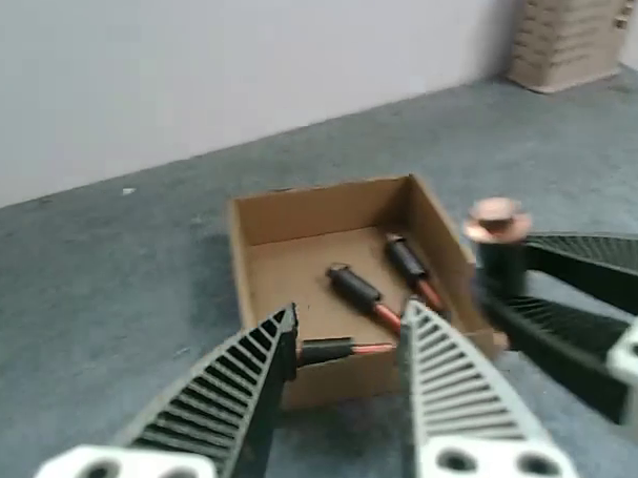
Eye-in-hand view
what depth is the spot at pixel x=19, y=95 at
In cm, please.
39.1 cm
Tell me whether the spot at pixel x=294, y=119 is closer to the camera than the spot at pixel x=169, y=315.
nope
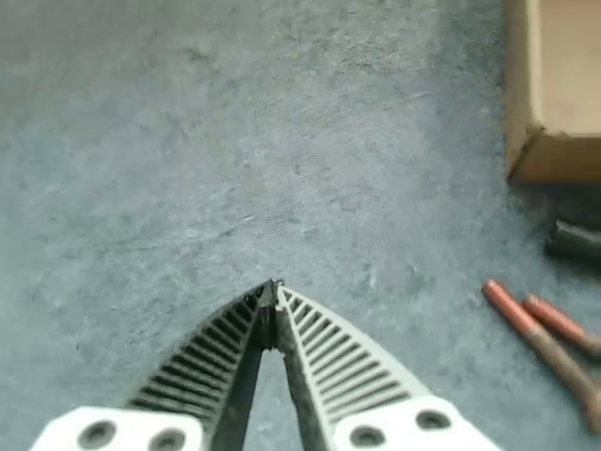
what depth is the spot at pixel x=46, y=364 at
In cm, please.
24.5 cm
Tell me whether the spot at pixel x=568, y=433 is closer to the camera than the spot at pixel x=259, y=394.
yep
